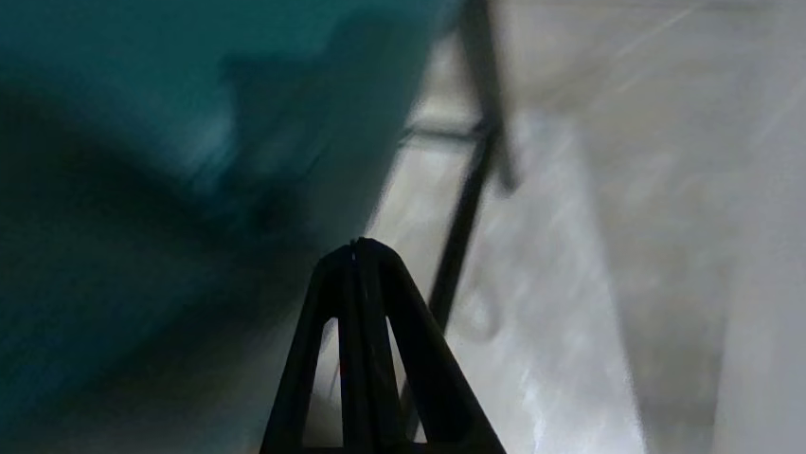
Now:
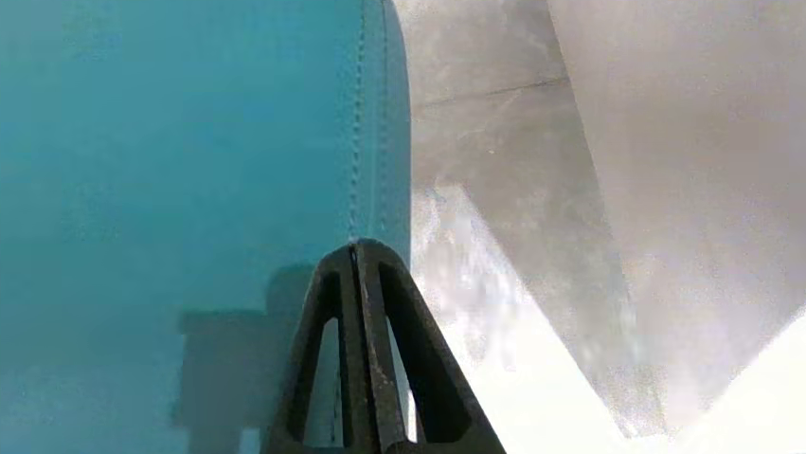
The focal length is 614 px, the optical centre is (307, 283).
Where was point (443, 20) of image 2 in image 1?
out of view
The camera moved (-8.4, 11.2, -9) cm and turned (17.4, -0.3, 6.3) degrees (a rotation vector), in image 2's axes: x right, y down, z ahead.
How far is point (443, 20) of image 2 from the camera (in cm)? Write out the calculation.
Same point in image 1: out of view, so can't triangulate
Depth ≈ 100.1 cm
